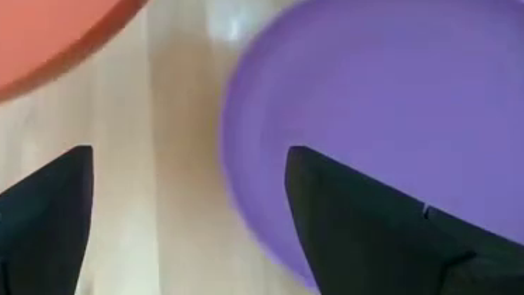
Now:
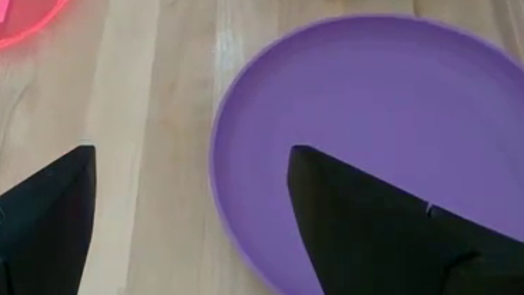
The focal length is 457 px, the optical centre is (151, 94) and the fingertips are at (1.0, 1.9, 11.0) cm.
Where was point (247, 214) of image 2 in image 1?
[270, 209]
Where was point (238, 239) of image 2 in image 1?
[263, 239]
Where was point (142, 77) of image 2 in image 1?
[141, 80]
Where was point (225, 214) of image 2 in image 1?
[245, 213]
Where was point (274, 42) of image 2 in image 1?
[269, 22]
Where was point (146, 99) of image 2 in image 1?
[149, 99]
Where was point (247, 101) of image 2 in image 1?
[252, 88]
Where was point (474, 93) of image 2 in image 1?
[487, 42]
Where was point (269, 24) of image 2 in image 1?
[261, 2]
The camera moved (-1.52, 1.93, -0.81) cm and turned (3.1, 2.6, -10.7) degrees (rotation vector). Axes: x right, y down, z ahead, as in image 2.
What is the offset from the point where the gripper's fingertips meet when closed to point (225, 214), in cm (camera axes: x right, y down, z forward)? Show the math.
In image 1: (245, 213)
Lens distortion: small
Without the rotation = (245, 213) rotated by (-3.1, -2.6, 10.7) degrees = (199, 252)
Shift in y = 252 − 214 = 38 px
Pixels from centre = 252 − 94 = 158 px
Depth = (focal length × move down − pixels from centre × move ahead) ÷ shift = (457 × 1.93 − 158 × (-0.81)) ÷ 38 = (882.01 − (-127.98)) ÷ 38 = 1009.99 ÷ 38 = 26.6 cm
Right of the camera = (x − centre x) × depth ÷ focal length = (225 − 151) × 26.6 ÷ 457 = 4.3 cm
Down from the camera = (y − centre y) × depth ÷ focal length = (214 − 94) × 26.6 ÷ 457 = 7.0 cm
Offset = (right, down, depth) − fingertips = (4.3, 7.0, 26.6) − (1.0, 1.9, 11.0) = (3.3, 5.1, 15.6) cm
Is that point where the fingertips would close? no
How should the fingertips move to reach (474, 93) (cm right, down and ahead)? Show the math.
In image 1: (487, 42)
Lens distortion: small
Without the rotation = (487, 42) rotated by (-3.1, -2.6, 10.7) degrees = (457, 127)
Shift in y = 127 − 93 = 34 px
Pixels from centre = 127 − 94 = 33 px
Depth = (focal length × move down − pixels from centre × move ahead) ÷ shift = (457 × 1.93 − 33 × (-0.81)) ÷ 34 = (882.01 − (-26.73)) ÷ 34 = 908.74 ÷ 34 = 26.7 cm
Right of the camera ≈ 19.1 cm
Down from the camera ≈ -0.1 cm
Offset = (right, down, depth) − fingertips = (19.1, -0.1, 26.7) − (1.0, 1.9, 11.0) = (18.1, -2.0, 15.7) cm
Is that point where the fingertips would close? no
